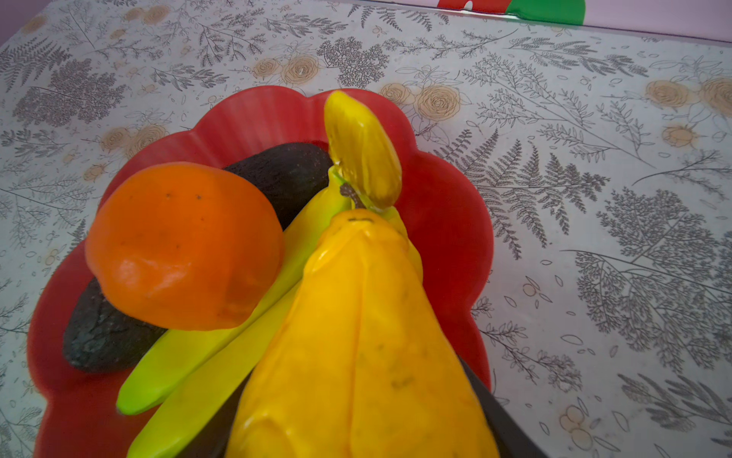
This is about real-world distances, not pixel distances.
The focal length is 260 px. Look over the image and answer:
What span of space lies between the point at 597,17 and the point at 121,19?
0.589 meters

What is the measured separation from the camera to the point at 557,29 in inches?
9.60

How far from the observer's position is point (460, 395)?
0.061 meters

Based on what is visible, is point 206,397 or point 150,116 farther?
point 150,116

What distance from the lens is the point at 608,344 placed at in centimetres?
14.7

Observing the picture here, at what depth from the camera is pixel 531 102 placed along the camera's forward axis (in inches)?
8.51

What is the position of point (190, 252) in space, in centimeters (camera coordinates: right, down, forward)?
(-6.3, 1.0, 9.4)

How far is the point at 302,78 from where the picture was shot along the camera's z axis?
0.266 meters

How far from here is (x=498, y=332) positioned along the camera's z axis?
0.513ft

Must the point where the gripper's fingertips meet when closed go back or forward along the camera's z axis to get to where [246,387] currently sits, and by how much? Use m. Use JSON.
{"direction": "back", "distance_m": 0.030}

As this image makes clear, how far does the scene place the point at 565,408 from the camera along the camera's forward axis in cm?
13.9

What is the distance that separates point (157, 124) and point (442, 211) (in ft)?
0.993

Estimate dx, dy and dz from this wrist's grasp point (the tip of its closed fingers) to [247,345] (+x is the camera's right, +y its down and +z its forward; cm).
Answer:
(-5.6, 0.7, 3.4)

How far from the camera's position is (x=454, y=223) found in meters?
0.141

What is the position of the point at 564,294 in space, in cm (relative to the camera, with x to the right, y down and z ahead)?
(12.7, 4.2, 15.9)

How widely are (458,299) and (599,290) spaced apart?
10.6 centimetres

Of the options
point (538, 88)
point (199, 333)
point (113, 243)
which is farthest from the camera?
point (538, 88)

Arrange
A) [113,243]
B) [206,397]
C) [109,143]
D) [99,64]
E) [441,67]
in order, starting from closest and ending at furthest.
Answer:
[113,243] → [206,397] → [441,67] → [109,143] → [99,64]

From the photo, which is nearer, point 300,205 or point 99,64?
point 300,205

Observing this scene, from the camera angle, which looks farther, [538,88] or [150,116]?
[150,116]

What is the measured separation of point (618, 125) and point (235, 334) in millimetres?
301

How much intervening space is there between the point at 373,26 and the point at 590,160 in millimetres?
242

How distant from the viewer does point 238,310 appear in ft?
0.370

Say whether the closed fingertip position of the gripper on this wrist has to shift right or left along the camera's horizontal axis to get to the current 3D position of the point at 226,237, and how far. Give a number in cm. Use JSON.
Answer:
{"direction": "left", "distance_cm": 5.2}

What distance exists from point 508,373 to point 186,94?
0.374 meters

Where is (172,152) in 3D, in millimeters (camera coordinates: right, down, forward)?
(-136, -47, 184)

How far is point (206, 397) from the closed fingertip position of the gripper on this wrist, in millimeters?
76
